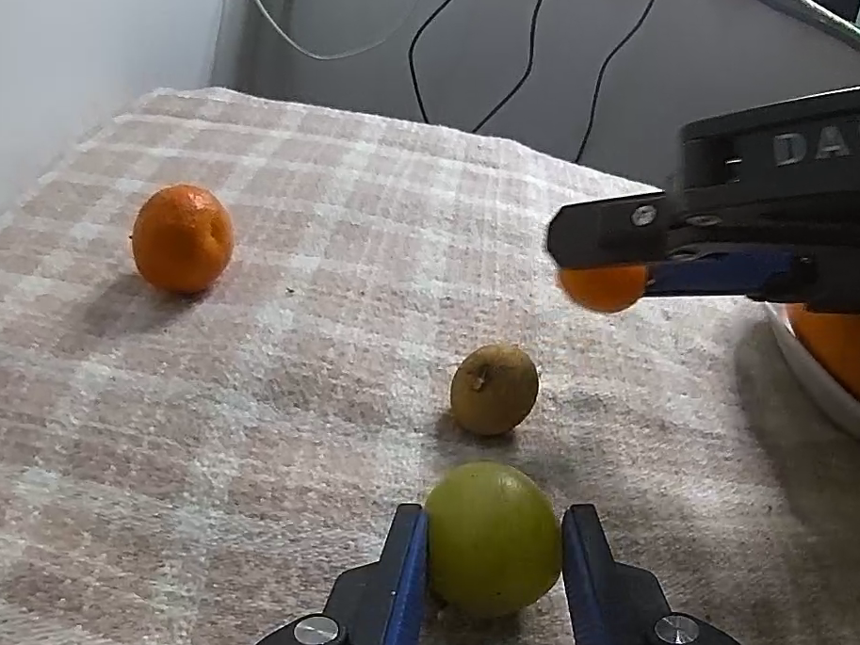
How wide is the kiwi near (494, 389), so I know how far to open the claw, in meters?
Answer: 0.026 m
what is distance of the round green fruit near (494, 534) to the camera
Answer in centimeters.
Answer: 11.5 cm
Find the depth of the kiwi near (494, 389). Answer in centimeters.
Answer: 16.6 cm
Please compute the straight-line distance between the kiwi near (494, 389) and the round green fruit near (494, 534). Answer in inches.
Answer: 2.3 in
